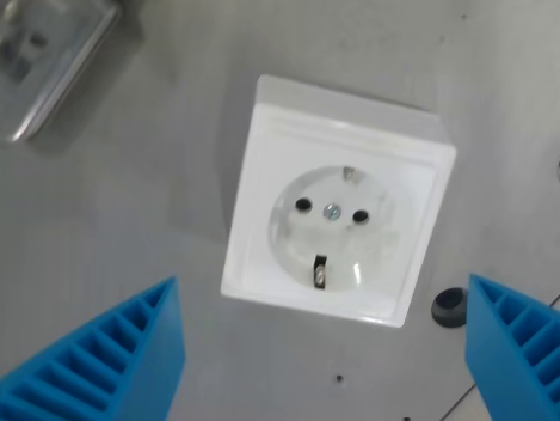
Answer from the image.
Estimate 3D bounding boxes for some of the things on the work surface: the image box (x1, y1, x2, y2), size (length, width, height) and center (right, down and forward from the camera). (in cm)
- white power socket: [222, 77, 456, 327], [6.2, 5.9, 5.1], [1.7, -0.5, 24.1] cm

